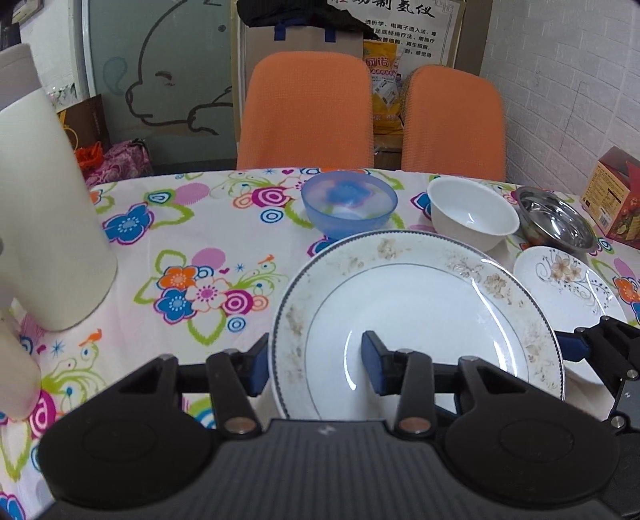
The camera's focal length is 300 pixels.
Which one is deeper in the image, the white bowl at pixel (472, 212) or the large white plate at pixel (420, 304)?
Answer:
The white bowl.
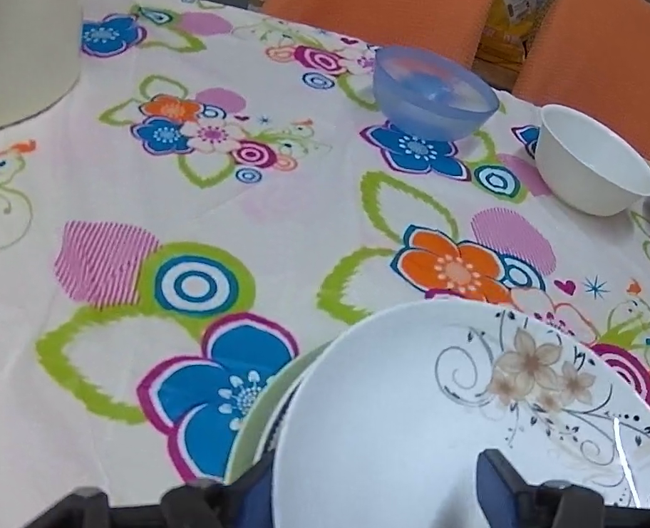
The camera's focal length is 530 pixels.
Which one is deeper in the image, the point at (207, 223) or the point at (10, 493)?
Answer:
The point at (207, 223).
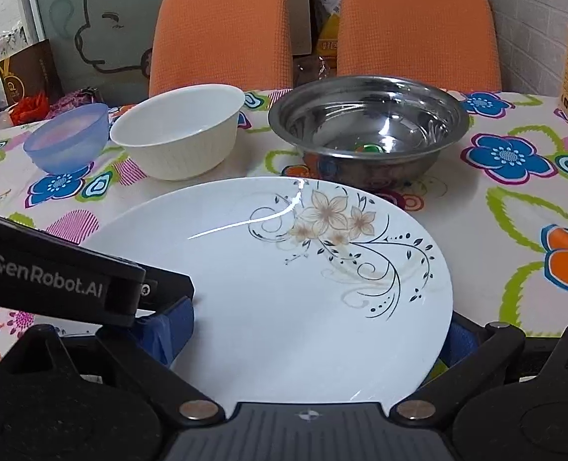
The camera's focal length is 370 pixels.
Which one is deeper in the image, the point at (322, 368) or the steel bowl at pixel (368, 126)?
Answer:
The steel bowl at pixel (368, 126).
